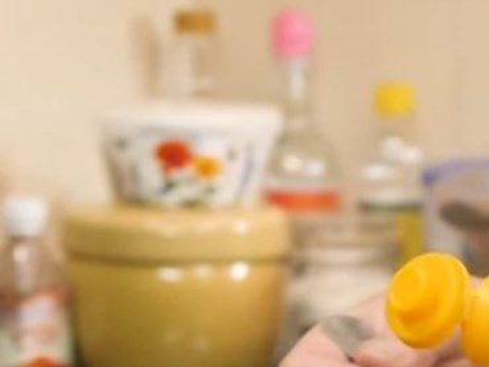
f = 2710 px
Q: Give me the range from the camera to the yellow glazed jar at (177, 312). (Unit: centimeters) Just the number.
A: 181
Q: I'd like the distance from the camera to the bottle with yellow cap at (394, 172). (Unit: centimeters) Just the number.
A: 200
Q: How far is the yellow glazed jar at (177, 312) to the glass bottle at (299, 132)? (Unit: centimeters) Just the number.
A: 25
